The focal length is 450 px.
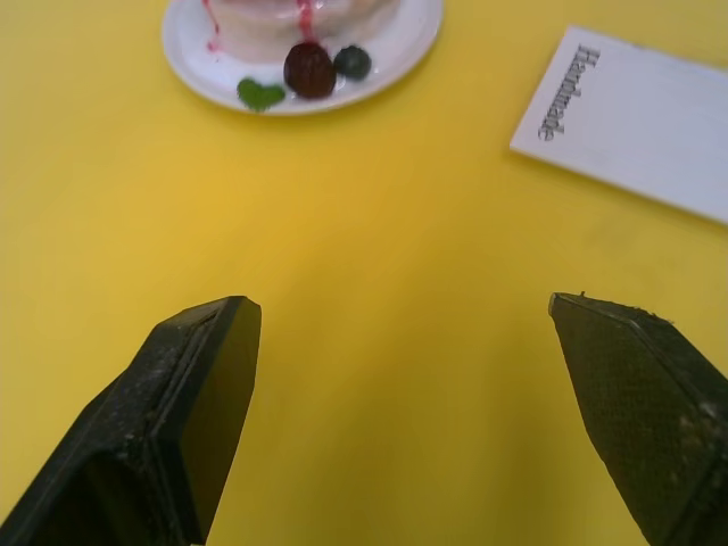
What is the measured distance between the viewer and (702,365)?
0.212 ft

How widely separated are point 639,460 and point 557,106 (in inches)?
5.53

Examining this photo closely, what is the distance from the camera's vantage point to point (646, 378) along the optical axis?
68 mm

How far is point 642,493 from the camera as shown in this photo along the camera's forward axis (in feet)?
0.226

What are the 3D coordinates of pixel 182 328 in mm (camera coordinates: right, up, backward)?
(-31, -9, -76)

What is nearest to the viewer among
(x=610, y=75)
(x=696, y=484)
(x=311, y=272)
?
(x=696, y=484)

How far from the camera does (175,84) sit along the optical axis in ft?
0.664

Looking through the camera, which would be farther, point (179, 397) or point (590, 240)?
point (590, 240)

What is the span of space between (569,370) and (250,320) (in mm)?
67

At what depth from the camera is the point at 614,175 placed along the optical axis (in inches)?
6.08

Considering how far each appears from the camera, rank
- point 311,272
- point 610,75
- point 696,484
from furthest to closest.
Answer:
1. point 610,75
2. point 311,272
3. point 696,484

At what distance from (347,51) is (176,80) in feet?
0.273

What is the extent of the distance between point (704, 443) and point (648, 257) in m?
0.107

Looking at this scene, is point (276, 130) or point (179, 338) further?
point (276, 130)

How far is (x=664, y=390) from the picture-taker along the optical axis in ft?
0.210

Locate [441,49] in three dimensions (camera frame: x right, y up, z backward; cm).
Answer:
(3.5, 10.1, -20.2)

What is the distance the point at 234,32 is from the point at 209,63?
0.064ft

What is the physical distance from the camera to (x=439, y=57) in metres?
0.200

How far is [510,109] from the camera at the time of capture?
0.184 meters

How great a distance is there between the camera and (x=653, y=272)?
0.477 ft

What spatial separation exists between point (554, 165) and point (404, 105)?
0.065 m

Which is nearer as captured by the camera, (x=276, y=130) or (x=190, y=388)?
(x=190, y=388)

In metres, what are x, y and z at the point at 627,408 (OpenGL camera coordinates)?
(0.043, -0.022, -0.073)
